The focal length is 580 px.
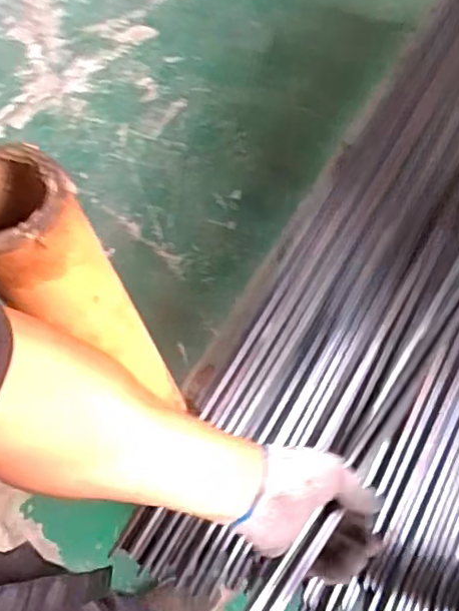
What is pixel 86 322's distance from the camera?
512 millimetres

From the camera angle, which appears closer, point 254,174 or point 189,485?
point 189,485

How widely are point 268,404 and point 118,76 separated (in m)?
1.484

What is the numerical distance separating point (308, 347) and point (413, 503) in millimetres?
278

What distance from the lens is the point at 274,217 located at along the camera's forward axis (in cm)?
166.7

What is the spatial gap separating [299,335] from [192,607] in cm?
69.3

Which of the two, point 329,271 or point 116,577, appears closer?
point 329,271

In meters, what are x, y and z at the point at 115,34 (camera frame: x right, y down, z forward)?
(-0.372, -0.918, 2.107)

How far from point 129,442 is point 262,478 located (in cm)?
11.6

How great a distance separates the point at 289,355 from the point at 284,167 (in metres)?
0.973

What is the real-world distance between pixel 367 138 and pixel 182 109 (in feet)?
3.175

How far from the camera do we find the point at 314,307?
913 millimetres

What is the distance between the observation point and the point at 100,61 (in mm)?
2009

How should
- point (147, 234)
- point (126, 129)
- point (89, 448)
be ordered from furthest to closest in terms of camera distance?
point (126, 129)
point (147, 234)
point (89, 448)

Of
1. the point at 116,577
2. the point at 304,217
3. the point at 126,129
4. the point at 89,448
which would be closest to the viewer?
the point at 89,448

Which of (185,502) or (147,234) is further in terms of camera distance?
(147,234)

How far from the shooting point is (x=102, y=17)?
2.242 metres

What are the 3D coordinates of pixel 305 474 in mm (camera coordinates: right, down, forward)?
(65, 145, 483)

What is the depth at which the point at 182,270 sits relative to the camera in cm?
164.8

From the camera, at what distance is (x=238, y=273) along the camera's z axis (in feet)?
5.266

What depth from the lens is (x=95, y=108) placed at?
1.933 meters

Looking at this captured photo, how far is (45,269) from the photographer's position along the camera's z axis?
448 mm

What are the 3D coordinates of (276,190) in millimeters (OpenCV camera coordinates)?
(143, -334, 1719)
